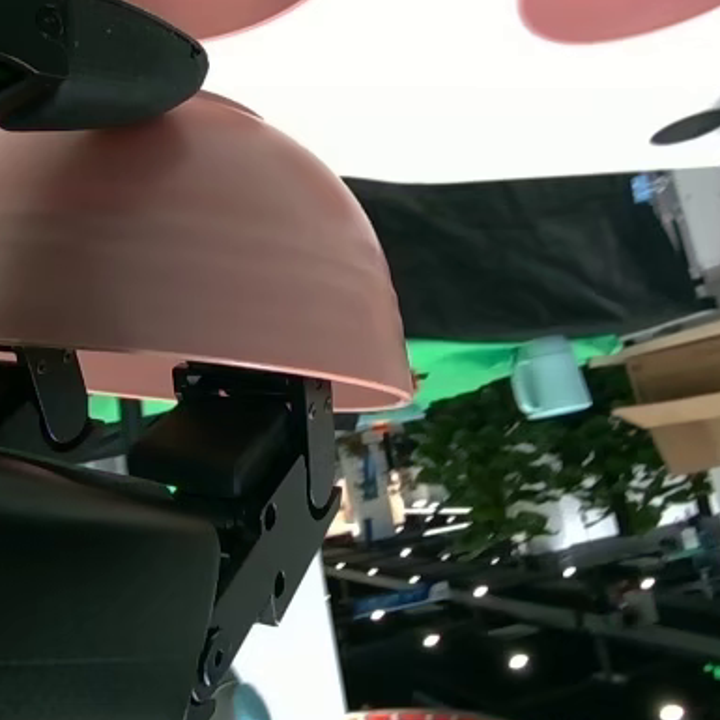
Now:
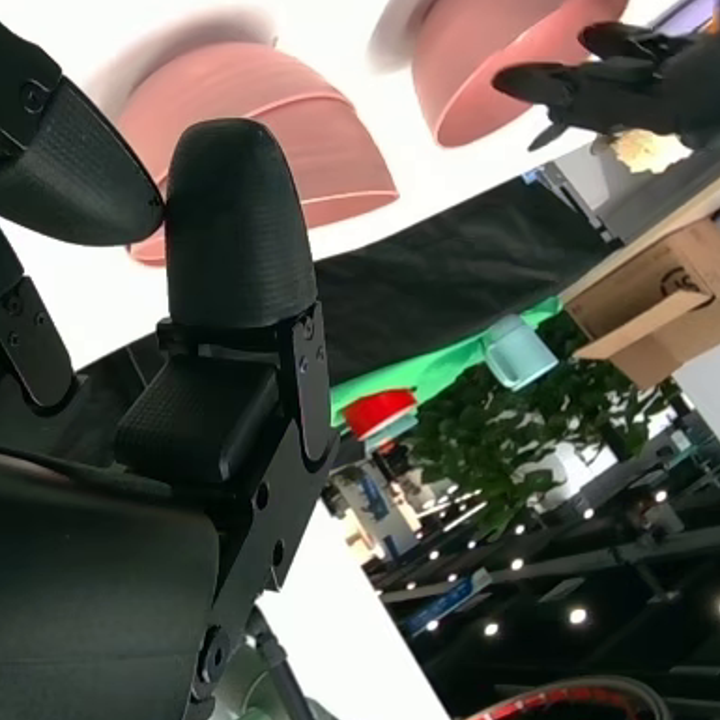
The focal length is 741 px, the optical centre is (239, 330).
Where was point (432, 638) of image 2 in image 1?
[372, 626]
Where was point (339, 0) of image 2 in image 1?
out of view
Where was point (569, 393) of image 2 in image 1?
[596, 451]
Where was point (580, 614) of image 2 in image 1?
[521, 660]
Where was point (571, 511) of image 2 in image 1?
[552, 563]
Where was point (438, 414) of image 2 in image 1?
[457, 421]
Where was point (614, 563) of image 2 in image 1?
[573, 627]
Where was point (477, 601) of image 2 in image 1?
[428, 609]
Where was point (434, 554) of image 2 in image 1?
[406, 552]
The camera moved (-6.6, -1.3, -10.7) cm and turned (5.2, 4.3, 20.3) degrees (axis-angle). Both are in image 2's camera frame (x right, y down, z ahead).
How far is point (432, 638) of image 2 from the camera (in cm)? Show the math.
Same point in image 1: (372, 626)
Lens distortion: small
Without the rotation = (372, 626) rotated by (-5.2, -4.3, -20.3) degrees = (428, 643)
Disparity in y = 643 - 638 = 5 px, too small to triangulate
Depth by eye ≈ 535.0 cm
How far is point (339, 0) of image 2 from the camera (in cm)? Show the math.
Same point in image 1: out of view, so can't triangulate
Depth by eye ≈ 35.3 cm
